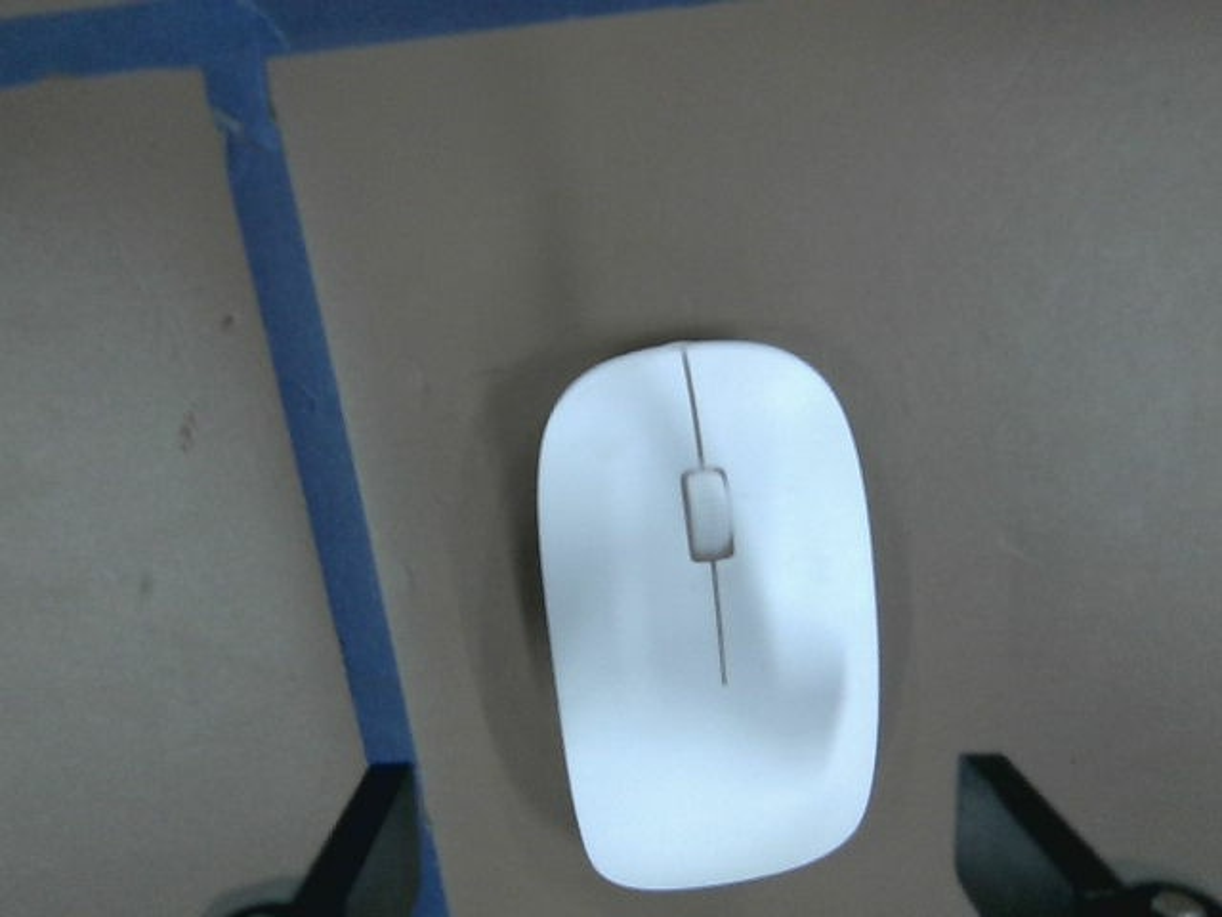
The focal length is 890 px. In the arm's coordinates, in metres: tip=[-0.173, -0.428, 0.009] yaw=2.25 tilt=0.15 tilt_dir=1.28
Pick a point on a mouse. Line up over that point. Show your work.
Mouse: at (707, 558)
Going straight down, the gripper lands at: (680, 778)
Error right in the picture ≈ 0.004 m
Error up in the picture ≈ 0.043 m
Picture right, in the arm's axes = (cos(yaw), sin(yaw)) = (cos(2.25), sin(2.25)) = (-0.628, 0.778)
Picture up, in the arm's axes = (-sin(yaw), cos(yaw)) = (-0.778, -0.628)
Move = error right × picture right + error up × picture up = 0.004 × (-0.628, 0.778) + 0.043 × (-0.778, -0.628) = (-0.036, -0.024) m
Goal = tip + move = (-0.173, -0.428) + (-0.036, -0.024) = (-0.209, -0.452) m
Length of the move = √((-0.036)² + (-0.024)²) = 0.043 m
Lined up already (within 0.02 m)? 0.043 ≥ 0.02, so no
